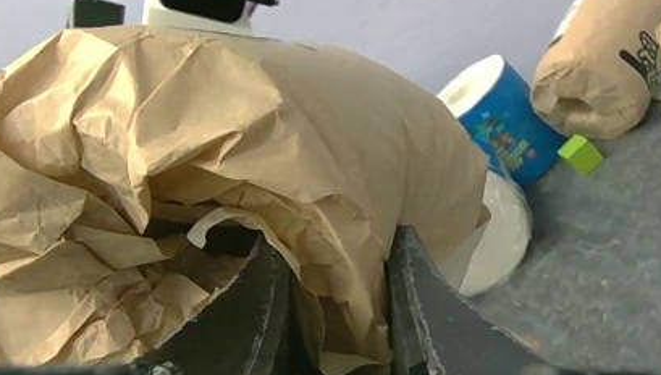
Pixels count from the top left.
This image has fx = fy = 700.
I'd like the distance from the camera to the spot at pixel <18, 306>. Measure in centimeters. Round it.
I'd say 13 cm.
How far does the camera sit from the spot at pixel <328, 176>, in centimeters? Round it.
The camera is 12 cm from the spot at pixel <328, 176>.
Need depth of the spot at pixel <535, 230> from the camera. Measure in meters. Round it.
Its depth is about 0.60 m.
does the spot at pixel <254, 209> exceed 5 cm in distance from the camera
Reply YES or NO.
YES
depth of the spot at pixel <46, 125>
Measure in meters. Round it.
I'd say 0.12 m.
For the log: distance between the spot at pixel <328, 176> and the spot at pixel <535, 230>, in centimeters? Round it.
Approximately 52 cm.
